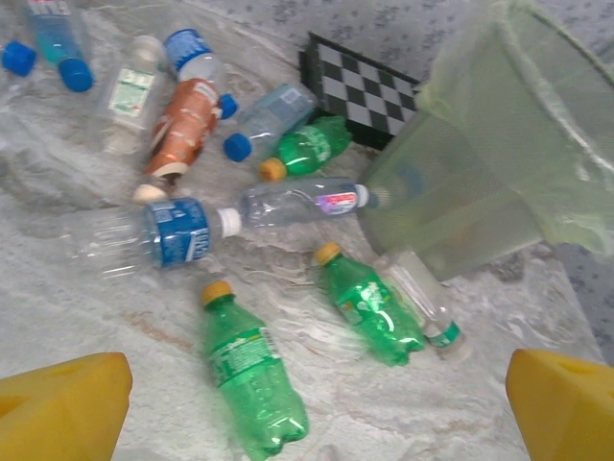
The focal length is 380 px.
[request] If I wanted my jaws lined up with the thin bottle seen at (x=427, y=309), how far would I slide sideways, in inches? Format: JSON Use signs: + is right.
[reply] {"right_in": 5.3}
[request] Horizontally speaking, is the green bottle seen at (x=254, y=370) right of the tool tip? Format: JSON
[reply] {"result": false}
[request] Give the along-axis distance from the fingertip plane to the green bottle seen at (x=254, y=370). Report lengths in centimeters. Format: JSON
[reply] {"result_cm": 16.8}
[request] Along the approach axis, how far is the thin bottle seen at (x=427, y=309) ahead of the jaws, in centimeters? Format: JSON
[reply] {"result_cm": 30.2}
